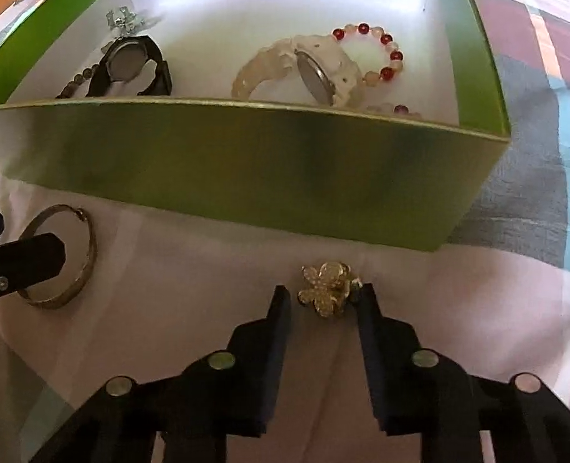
What's the distance from my viewpoint to the brooch located at (326, 289), in cm? Format: JSON -> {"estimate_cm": 12.3}
Find which of the point at (224, 311) and the point at (548, 70) lies farther from the camera. Format: JSON -> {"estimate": "point at (548, 70)"}
the point at (326, 241) further than 18 cm from cam
Format: JSON -> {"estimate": false}
Tell me whether the point at (499, 149) is closer to the camera than the point at (310, 39). Format: JSON -> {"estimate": true}
Guess how far the point at (133, 190) is from the lens. (in cm) Format: JSON -> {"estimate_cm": 14.3}
Work out how far the point at (204, 303) is from the camera's viewpoint. (in cm) Format: JSON -> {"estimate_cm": 13.6}
